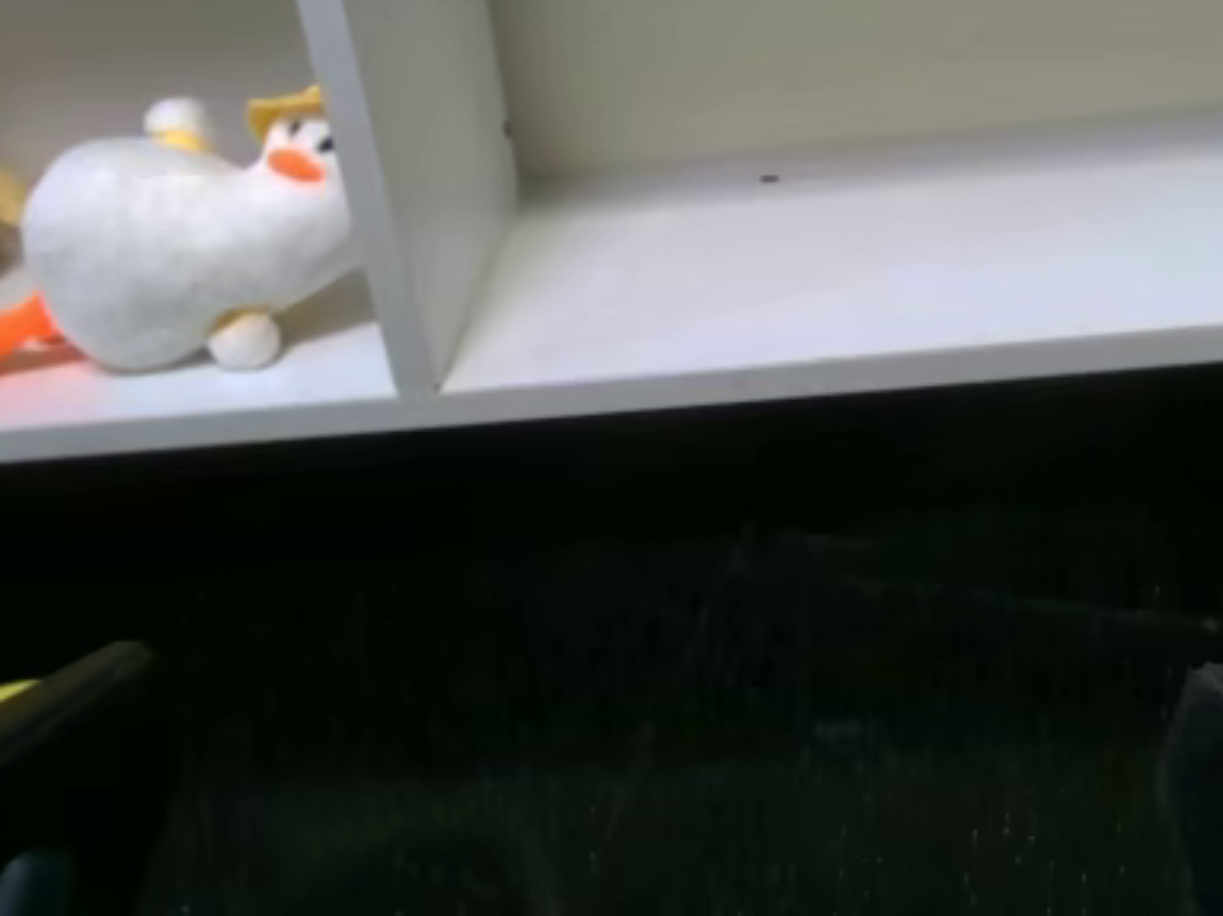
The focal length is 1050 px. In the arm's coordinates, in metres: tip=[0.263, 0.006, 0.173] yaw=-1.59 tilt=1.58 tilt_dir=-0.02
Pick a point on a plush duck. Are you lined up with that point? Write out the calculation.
Plush duck: pixel (183, 244)
Going straight down, the gripper lands: below the picture
Gap right in the picture: about -0.158 m
Gap up in the picture: about 0.220 m
Picture right, in the arm's axes = (cos(yaw), sin(yaw)) = (cos(-1.59), sin(-1.59)) = (-0.019, -1.000)
Picture up, in the arm's axes = (-sin(yaw), cos(yaw)) = (1.000, -0.019)
Move = gap right * picture right + gap up * picture up = -0.158 * (-0.019, -1.000) + 0.220 * (1.000, -0.019) = (0.223, 0.154) m
Target = tip + move = (0.263, 0.006) + (0.223, 0.154) = (0.486, 0.160) m
Distance to move = sqrt(0.223^2 + 0.154^2) = 0.271 m
Lined up (within 0.02 m)? 0.271 >= 0.02, so no
